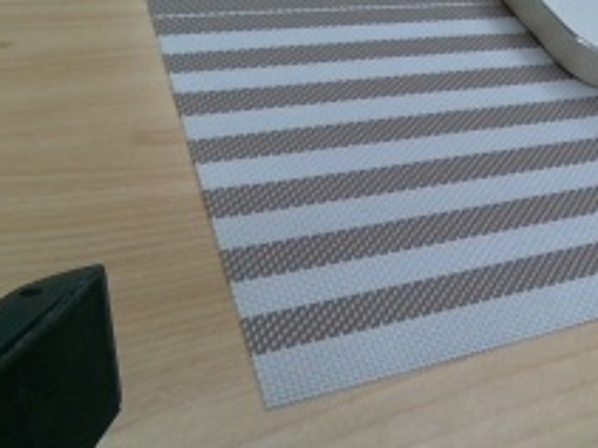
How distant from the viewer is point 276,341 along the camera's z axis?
15.8 cm

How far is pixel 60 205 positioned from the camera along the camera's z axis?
18.0 centimetres

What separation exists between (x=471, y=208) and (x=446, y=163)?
2.1cm

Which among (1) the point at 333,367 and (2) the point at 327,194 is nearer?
(1) the point at 333,367

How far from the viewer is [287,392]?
0.150m

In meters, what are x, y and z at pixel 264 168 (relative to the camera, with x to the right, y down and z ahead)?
(-0.010, -0.017, 0.197)

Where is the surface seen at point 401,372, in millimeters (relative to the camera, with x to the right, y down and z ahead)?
(27, 39, 156)

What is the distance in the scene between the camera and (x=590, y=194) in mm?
207

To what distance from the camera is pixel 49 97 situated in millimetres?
207

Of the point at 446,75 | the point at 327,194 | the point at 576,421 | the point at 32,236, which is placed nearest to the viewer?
the point at 576,421

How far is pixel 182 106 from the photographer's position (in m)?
0.212

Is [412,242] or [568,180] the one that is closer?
[412,242]

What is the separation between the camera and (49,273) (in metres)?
0.165

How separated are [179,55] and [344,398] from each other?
0.461ft

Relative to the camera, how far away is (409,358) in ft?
0.522

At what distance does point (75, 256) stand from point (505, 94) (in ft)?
0.550

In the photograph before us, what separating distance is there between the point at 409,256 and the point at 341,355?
4.0cm

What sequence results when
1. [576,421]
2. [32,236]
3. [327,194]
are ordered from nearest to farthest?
1. [576,421]
2. [32,236]
3. [327,194]

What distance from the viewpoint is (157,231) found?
0.178 m

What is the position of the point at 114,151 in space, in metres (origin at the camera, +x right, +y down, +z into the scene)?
(-0.055, -0.022, 0.196)

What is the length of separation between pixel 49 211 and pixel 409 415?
11.2cm

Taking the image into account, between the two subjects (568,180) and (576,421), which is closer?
(576,421)

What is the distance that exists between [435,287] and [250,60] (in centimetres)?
11.3
